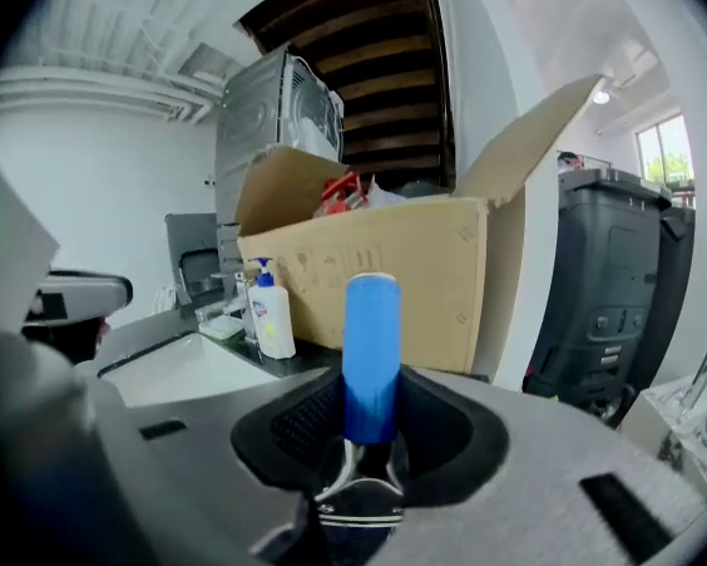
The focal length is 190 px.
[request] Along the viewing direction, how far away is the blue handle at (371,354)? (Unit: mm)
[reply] ~95 millimetres
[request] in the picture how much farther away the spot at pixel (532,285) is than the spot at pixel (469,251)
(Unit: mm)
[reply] ~142 millimetres
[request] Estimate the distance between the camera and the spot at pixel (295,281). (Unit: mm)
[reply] ~365 millimetres
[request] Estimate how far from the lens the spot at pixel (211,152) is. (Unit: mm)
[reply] ~1781 millimetres
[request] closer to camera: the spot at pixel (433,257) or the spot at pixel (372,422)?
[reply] The spot at pixel (372,422)
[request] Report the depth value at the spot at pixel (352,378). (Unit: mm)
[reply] ~94 millimetres
